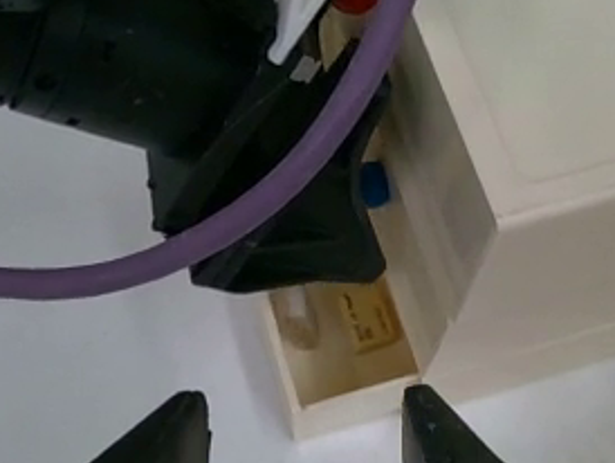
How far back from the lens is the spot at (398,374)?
44.5 centimeters
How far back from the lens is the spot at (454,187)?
25.4 centimeters
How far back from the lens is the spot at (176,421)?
12.5 centimeters
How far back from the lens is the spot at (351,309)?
45.1 centimeters
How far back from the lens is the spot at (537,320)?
32.6 centimeters
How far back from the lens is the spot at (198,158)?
27.7 centimeters
